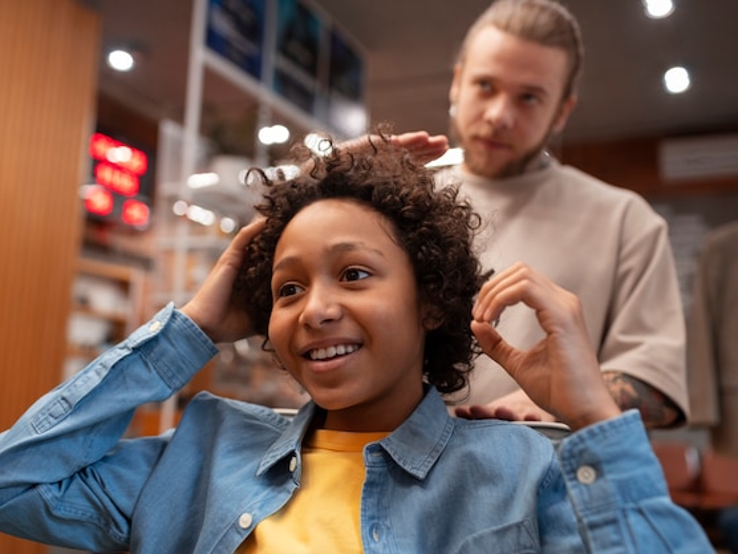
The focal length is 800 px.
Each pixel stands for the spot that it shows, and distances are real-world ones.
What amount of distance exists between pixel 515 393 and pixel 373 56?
4270 mm

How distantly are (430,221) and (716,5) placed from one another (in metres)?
3.58

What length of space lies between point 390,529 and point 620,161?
6104mm

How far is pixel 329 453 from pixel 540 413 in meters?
0.35

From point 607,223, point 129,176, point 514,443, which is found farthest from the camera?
point 129,176

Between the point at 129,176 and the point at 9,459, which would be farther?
the point at 129,176

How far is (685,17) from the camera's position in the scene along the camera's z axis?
400 cm

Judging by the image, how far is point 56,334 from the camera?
12.3 feet

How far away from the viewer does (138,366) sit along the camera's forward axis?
118 centimetres

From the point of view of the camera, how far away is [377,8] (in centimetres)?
461

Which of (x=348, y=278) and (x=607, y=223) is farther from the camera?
(x=607, y=223)

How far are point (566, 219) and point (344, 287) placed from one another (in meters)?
0.81

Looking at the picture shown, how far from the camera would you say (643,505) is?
836 millimetres

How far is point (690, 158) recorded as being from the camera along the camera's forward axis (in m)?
6.40

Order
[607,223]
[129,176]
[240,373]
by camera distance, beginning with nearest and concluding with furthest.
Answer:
[607,223]
[240,373]
[129,176]

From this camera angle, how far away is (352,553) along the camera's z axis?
942 millimetres

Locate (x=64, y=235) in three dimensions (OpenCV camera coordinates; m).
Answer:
(-1.45, -0.20, 3.80)

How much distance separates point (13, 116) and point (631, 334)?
2.95 meters

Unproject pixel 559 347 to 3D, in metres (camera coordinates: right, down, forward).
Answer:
(0.22, 0.08, 0.94)

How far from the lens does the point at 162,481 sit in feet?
3.70

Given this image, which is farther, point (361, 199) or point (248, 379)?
point (248, 379)

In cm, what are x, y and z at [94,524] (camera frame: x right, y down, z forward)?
(-39, 35, 115)

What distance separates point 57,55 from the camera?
3786 mm
